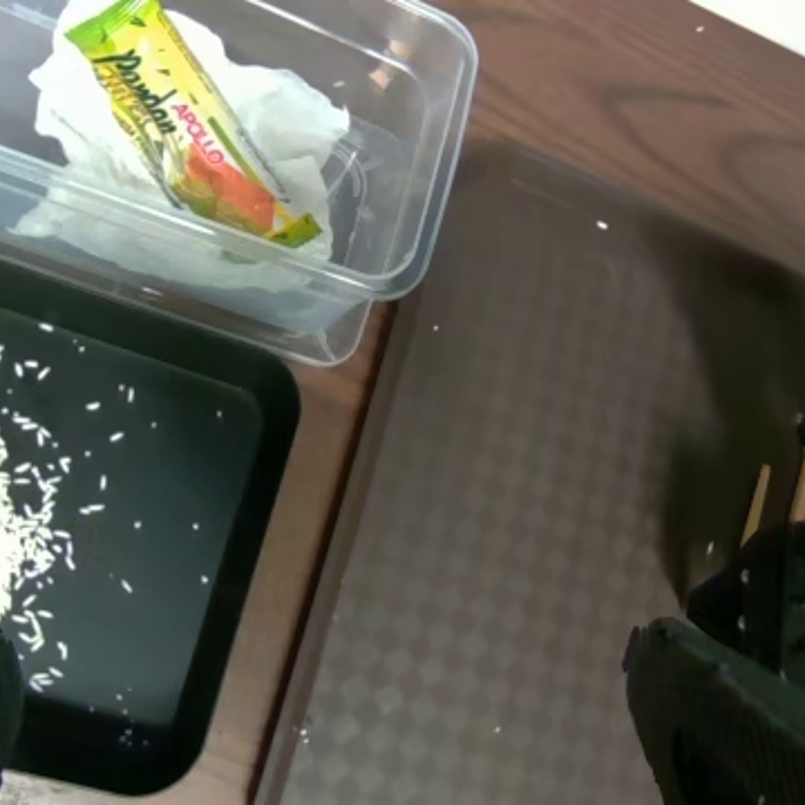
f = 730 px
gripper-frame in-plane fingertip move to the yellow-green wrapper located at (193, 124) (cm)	5.7 left, then 4.1 up
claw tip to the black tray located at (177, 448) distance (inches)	10.1
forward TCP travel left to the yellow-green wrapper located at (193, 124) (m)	0.283
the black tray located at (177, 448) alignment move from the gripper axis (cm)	6.6 left, then 9.8 down
